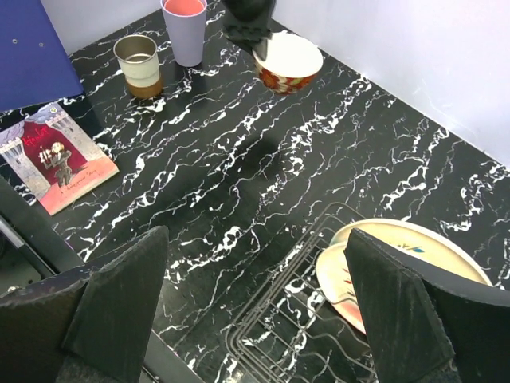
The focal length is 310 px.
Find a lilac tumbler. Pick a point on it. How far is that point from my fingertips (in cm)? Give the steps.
Where the fingertips would meet: pixel (254, 235), depth ≈ 14.9 cm
Lilac tumbler: pixel (184, 28), depth ≈ 59.9 cm
Ahead = object depth - fingertip depth = 59.9 - 14.9 = 45.0 cm
Right of the fingertips ≈ -14.1 cm
Down from the fingertips ≈ -34.2 cm
Straight-line distance = sqrt(ahead^2 + right^2 + down^2) = sqrt(45.0^2 + (-14.1)^2 + (-34.2)^2) = 58.3 cm
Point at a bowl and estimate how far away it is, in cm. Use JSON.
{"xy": [288, 60], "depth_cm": 55.7}
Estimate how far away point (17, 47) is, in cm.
49.7
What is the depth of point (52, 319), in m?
0.067
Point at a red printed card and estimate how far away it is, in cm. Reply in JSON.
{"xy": [55, 155], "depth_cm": 54.4}
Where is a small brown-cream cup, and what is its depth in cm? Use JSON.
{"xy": [138, 64], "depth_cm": 56.3}
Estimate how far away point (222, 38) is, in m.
0.751
